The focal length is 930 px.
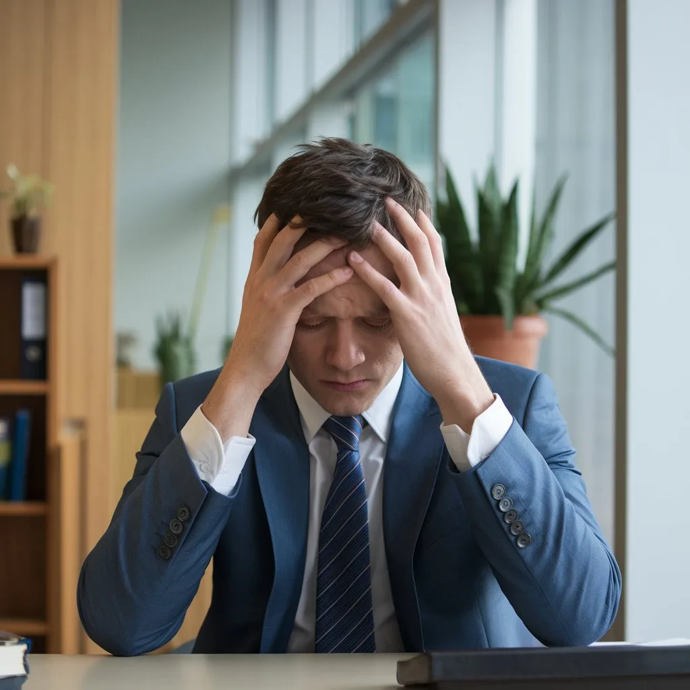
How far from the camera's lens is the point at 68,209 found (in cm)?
374

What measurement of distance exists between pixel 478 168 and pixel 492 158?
35.4 inches

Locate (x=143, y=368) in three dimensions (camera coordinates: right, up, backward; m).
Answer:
(-1.63, -0.19, -7.52)

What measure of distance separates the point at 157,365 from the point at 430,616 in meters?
5.96

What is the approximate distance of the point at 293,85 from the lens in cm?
703

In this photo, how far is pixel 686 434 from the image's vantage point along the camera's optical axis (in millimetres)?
2277

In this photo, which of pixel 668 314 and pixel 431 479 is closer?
pixel 431 479

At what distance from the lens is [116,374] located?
618 cm

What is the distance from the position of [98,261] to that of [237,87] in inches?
185

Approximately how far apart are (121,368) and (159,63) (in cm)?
277

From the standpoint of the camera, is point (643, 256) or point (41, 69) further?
point (41, 69)

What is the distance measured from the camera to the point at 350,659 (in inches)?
48.8

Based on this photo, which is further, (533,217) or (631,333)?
(533,217)

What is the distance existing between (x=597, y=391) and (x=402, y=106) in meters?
2.39

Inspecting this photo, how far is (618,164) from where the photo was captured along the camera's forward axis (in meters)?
2.28

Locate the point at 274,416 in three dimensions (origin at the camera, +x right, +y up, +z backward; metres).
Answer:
(-0.12, -0.12, -1.57)

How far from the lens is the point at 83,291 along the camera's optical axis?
3.73 metres

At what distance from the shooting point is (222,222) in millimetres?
8062

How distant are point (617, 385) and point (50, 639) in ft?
7.68

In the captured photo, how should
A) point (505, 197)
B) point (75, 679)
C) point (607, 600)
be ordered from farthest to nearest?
point (505, 197), point (607, 600), point (75, 679)

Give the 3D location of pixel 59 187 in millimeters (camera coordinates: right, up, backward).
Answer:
(-1150, 634, -3742)

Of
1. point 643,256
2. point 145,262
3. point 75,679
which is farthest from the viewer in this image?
point 145,262

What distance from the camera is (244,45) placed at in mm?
8039
